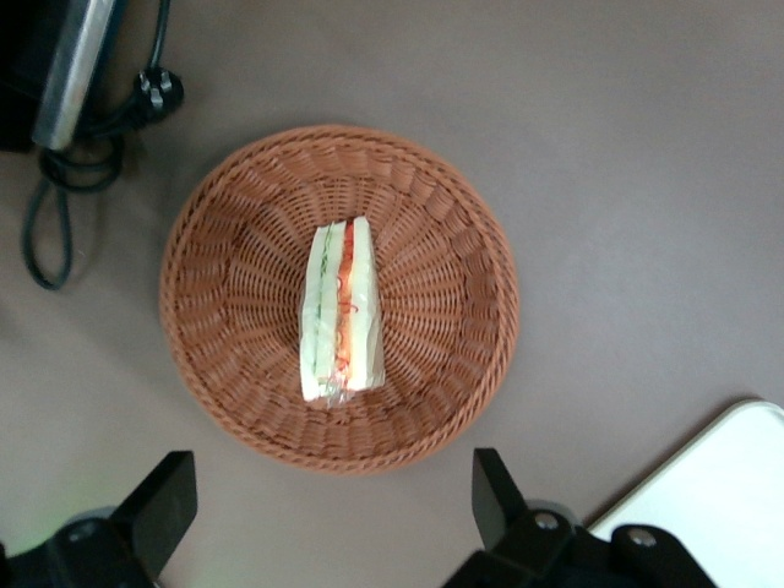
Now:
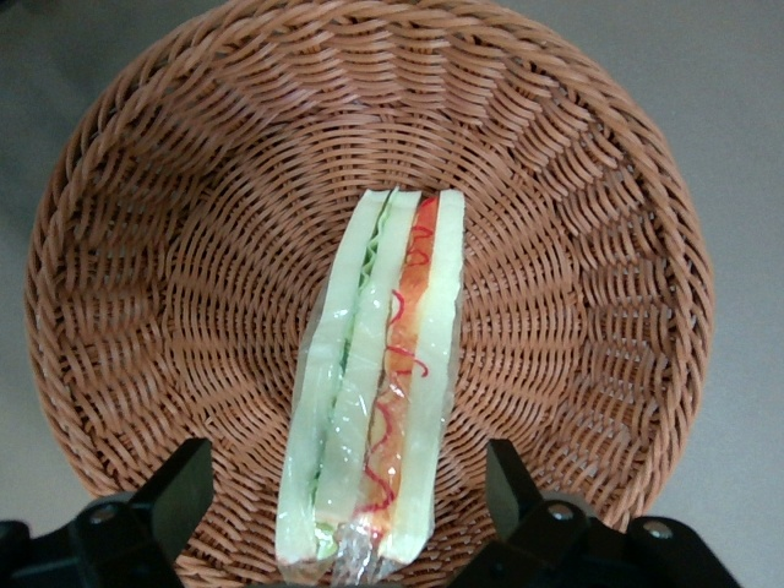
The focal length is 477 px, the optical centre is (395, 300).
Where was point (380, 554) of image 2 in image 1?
[348, 388]
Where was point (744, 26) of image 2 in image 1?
[504, 78]
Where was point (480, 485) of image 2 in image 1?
on the gripper
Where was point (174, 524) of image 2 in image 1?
on the gripper
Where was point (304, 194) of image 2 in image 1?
[287, 235]
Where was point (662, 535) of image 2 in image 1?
on the gripper
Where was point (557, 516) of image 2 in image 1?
on the gripper
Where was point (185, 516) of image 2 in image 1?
on the gripper
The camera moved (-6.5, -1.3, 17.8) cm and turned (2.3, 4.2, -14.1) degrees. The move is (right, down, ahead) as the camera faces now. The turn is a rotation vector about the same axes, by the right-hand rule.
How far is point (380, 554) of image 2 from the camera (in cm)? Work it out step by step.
Same point in image 1: (348, 388)
Lens distortion: small
Corrected for the turn = (348, 388) rotated by (-2.3, -4.2, 14.1) degrees = (289, 390)
Shift in y = 390 - 554 = -164 px
Pixels from centre = 390 - 300 = 90 px
Depth = (focal length * move down - pixels from centre * move ahead) / shift = (477 * (-1.3) - 90 * 17.8) / (-164) = (-620.1 - 1602) / (-164) = -2222.1 / (-164) = 13.5 cm
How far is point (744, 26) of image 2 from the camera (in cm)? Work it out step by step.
Same point in image 1: (504, 78)
Lens distortion: small
Corrected for the turn = (504, 78) rotated by (-2.3, -4.2, 14.1) degrees = (513, 132)
Shift in x = 513 - 744 = -231 px
Pixels from centre = 513 - 395 = 118 px
Depth = (focal length * move right - pixels from centre * move ahead) / shift = (477 * (-6.5) - 118 * 17.8) / (-231) = (-3100.5 - 2100.4) / (-231) = -5200.9 / (-231) = 22.5 cm
